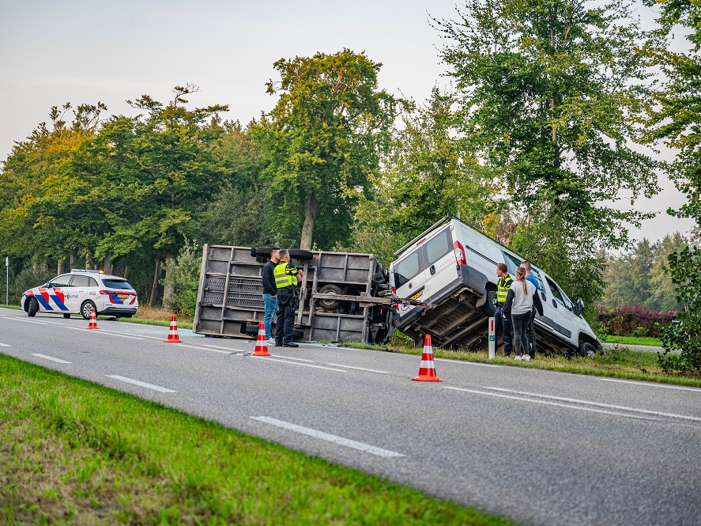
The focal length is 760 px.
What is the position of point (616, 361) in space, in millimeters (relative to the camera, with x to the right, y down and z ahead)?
(5604, 2079, 16155)

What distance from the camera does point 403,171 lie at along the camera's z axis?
26.7 metres

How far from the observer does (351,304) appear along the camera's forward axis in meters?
17.3

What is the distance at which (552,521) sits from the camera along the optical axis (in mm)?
3898

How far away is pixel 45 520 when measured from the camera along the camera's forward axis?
11.9 ft

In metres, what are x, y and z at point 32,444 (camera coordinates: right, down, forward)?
(-2.14, 1.22, 5.10)

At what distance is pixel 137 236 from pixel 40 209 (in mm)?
9150

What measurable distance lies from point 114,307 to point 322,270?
461 inches

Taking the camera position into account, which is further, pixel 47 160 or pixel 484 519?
pixel 47 160

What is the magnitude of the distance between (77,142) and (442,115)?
3723 centimetres

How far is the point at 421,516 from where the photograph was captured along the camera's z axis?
3609 millimetres

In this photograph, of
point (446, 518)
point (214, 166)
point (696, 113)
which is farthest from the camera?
point (214, 166)

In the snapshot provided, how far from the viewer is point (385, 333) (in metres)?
18.1

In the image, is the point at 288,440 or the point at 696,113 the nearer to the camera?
the point at 288,440

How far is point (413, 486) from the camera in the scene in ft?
14.4

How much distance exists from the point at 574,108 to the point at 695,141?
10.2 m

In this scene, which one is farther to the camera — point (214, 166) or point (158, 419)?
point (214, 166)

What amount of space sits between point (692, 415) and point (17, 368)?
764cm

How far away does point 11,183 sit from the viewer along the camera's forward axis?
62.9 meters

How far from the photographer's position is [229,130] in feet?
230

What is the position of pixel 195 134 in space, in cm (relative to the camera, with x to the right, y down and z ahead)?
(-1011, -840, 4962)

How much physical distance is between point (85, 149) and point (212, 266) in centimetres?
3564

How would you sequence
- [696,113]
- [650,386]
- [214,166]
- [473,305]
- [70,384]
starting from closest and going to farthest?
[70,384] < [650,386] < [473,305] < [696,113] < [214,166]
